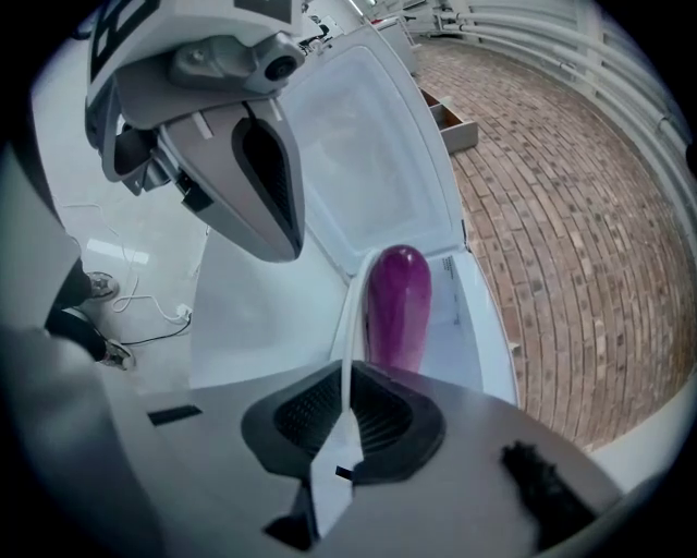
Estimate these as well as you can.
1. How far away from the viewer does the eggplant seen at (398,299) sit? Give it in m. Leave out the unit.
0.11
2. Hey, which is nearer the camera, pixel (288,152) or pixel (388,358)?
pixel (288,152)
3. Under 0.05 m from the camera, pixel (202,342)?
no
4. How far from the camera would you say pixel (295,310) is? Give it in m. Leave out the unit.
0.24
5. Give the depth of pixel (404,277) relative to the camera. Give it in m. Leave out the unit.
0.11
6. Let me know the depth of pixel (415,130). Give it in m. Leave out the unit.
0.15
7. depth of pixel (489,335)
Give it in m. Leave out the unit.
0.14
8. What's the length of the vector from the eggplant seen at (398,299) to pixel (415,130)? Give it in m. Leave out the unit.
0.20
